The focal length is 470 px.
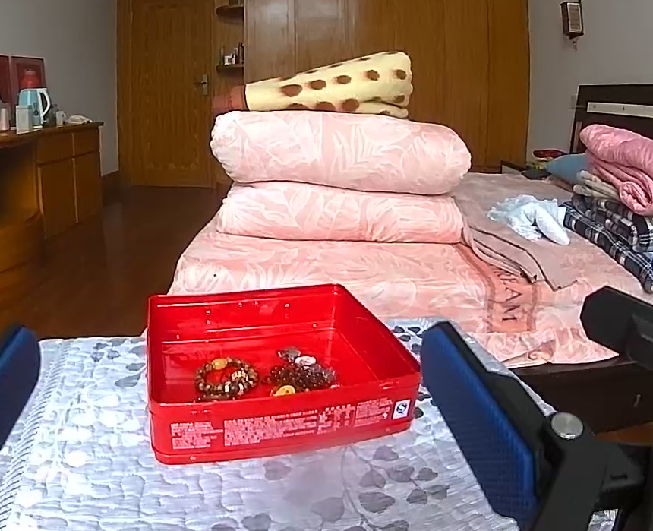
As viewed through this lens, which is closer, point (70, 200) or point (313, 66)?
point (70, 200)

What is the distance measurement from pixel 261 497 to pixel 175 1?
4.298 m

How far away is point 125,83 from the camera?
3791mm

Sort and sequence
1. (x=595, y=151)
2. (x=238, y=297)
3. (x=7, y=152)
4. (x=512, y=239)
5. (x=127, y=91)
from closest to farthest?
(x=238, y=297) < (x=512, y=239) < (x=595, y=151) < (x=7, y=152) < (x=127, y=91)

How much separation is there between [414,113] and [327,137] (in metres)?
2.626

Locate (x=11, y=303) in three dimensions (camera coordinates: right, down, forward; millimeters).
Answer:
(-1213, 189, 1533)

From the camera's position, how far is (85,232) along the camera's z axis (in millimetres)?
2504

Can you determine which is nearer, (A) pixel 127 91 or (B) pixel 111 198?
(B) pixel 111 198

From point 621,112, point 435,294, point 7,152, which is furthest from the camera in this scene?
point 621,112

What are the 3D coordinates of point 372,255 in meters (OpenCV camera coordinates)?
(0.109, -0.022, 1.110)

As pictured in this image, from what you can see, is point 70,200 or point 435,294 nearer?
point 435,294

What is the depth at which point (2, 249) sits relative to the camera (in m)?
1.703

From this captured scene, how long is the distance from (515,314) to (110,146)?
151.58 inches

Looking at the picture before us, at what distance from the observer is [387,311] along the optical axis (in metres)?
0.980

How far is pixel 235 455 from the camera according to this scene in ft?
1.247

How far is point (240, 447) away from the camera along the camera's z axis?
0.379 meters

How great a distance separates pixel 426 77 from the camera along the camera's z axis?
337.9cm

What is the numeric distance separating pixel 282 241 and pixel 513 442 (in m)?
1.086

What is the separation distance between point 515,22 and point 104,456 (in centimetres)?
397.4

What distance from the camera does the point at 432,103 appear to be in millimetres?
3447

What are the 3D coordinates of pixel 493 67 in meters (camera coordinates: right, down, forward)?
(1.411, -1.508, 3.356)

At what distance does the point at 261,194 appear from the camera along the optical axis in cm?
114.7

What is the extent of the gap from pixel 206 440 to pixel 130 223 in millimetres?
2715
